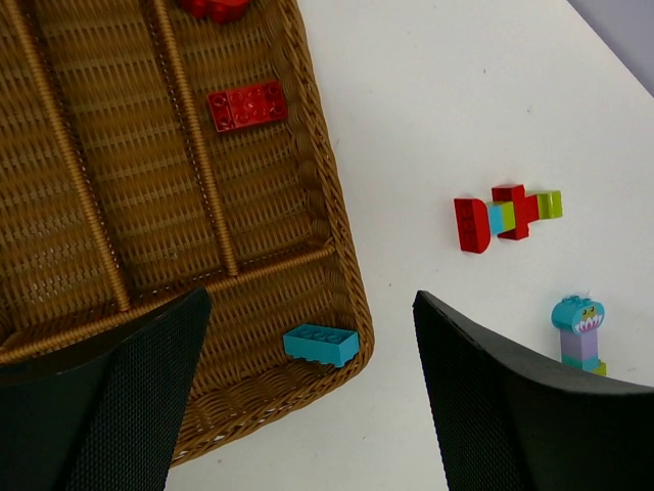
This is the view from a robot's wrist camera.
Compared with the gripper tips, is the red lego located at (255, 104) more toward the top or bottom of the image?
Top.

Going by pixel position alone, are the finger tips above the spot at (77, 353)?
Yes.

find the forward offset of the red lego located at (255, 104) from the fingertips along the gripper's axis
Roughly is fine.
231 millimeters.

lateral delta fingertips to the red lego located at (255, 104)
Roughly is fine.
57 millimeters to the left.

